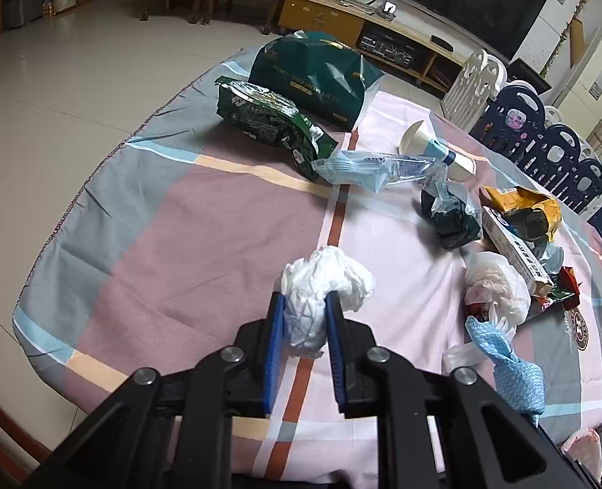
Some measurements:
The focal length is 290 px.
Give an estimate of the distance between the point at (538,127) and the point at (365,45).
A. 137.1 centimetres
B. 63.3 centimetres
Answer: A
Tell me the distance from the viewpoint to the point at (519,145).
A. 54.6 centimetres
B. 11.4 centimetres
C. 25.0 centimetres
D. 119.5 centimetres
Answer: D
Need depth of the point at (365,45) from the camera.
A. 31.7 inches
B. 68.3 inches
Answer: B
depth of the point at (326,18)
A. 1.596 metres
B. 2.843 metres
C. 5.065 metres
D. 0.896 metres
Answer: A
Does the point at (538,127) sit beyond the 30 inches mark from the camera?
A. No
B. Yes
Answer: B
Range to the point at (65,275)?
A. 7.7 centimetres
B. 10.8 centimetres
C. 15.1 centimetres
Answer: C
